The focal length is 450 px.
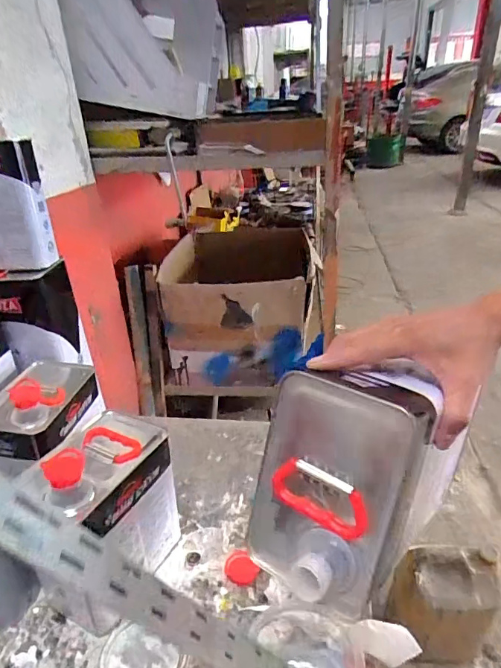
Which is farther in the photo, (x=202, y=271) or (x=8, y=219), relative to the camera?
(x=202, y=271)

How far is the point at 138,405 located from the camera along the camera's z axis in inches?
46.15

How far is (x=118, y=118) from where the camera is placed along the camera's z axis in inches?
37.01

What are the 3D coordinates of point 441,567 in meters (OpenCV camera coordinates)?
(0.465, 0.569, 1.082)

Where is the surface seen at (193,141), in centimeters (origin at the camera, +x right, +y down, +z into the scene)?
(-12.0, -40.1, 95.9)

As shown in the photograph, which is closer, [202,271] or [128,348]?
[128,348]

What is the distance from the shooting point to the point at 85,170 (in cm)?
90.8

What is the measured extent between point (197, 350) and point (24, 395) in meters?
0.595

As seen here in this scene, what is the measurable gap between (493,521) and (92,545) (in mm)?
1841

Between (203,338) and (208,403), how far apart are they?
310mm

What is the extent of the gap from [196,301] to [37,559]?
87.6 centimetres

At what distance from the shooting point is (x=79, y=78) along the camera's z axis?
2.935ft

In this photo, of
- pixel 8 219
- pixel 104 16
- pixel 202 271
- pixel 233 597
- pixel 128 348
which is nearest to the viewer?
pixel 233 597

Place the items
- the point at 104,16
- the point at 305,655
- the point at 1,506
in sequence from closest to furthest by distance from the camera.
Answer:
1. the point at 1,506
2. the point at 305,655
3. the point at 104,16

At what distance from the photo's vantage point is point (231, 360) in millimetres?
1145

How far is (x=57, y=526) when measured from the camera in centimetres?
21.5

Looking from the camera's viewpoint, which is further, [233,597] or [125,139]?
[125,139]

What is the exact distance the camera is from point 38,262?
70.8cm

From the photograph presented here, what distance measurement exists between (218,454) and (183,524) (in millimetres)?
152

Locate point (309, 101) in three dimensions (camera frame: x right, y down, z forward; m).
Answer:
(0.249, -0.993, 1.990)

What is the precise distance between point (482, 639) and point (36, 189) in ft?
4.889

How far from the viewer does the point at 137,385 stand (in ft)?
3.811

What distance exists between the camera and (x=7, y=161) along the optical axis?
635 millimetres
